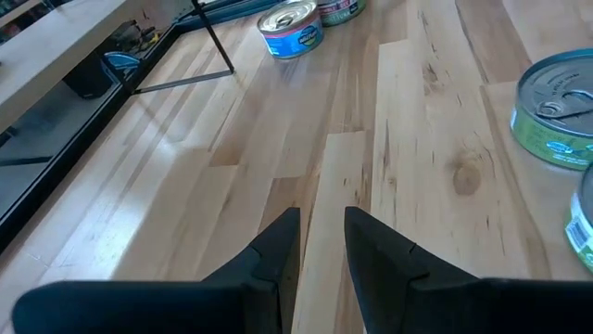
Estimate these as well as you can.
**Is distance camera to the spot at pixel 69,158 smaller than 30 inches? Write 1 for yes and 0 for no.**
1

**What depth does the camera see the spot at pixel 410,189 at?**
8.6 inches.

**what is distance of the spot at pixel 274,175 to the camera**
10.8 inches.

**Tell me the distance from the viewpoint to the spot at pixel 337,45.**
15.2 inches.

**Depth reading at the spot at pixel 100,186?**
14.1 inches.

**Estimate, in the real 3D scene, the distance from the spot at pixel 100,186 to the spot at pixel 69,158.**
4.2 inches.

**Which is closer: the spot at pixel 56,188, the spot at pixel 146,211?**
The spot at pixel 146,211.

